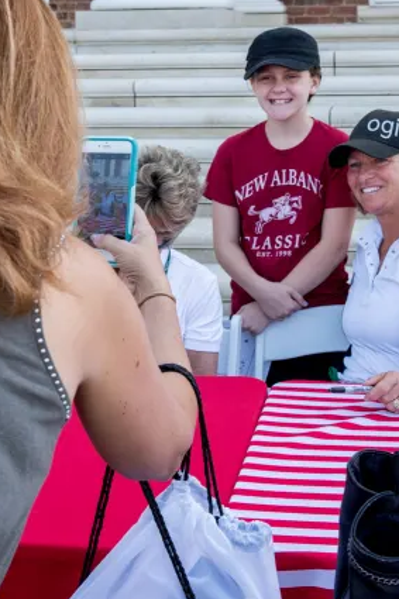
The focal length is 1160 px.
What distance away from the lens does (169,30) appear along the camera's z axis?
27.4ft

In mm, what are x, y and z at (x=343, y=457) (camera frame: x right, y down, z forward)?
(295, 324, 2378)

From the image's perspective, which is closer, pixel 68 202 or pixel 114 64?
pixel 68 202

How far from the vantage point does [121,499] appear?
6.90 ft

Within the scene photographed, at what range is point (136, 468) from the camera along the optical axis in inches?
55.5

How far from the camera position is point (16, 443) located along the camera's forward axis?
3.88ft

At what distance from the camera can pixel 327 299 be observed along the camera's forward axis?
3.76 metres

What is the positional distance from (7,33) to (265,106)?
2.70m

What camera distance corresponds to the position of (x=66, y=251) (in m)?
1.21

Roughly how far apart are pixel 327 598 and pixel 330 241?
195 centimetres

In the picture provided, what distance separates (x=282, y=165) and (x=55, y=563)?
210 cm

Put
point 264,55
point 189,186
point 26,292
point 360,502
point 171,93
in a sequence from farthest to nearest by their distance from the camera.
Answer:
1. point 171,93
2. point 264,55
3. point 189,186
4. point 360,502
5. point 26,292

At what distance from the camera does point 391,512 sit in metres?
1.52

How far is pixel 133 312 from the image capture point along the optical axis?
1.27m

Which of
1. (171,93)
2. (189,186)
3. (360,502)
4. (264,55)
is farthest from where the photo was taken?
(171,93)

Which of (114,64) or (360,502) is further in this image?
(114,64)

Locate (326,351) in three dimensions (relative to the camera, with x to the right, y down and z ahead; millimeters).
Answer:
(393, 162, 3588)

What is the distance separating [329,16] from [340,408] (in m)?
7.50

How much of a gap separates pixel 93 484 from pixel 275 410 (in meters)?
0.71

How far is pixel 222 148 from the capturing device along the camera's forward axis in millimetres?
3860

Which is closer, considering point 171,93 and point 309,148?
point 309,148

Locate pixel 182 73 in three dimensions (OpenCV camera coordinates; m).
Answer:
(-0.11, -1.51, 7.78)

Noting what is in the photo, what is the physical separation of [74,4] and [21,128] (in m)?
9.38
